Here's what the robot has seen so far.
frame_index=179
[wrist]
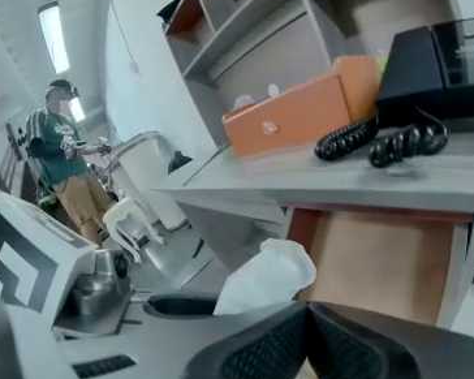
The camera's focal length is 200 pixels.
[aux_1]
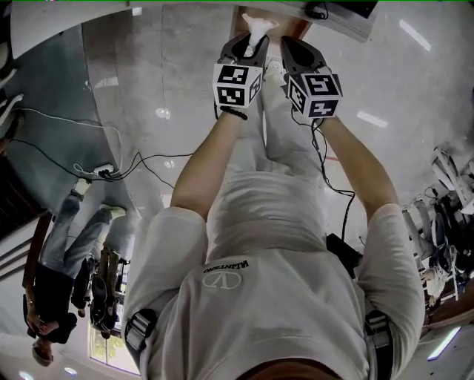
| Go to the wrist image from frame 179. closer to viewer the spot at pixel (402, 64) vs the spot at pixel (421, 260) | the spot at pixel (402, 64) |
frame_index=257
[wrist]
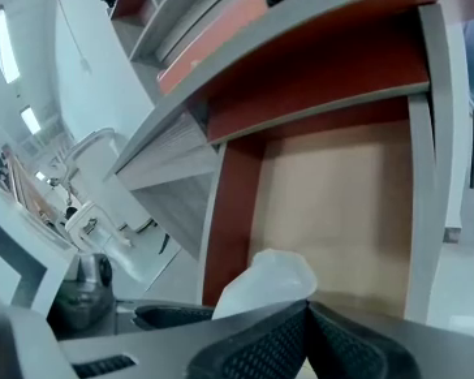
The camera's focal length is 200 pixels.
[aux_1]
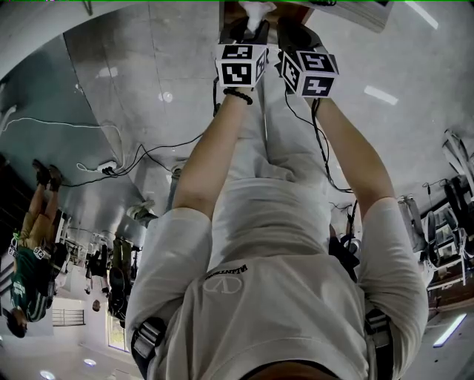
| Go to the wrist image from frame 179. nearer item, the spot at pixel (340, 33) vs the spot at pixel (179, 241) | the spot at pixel (340, 33) |
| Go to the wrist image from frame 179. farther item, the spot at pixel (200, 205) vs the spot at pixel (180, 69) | the spot at pixel (180, 69) |
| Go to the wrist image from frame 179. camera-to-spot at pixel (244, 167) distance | 27.1 cm |
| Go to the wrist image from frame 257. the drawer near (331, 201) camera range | 16.4 cm |
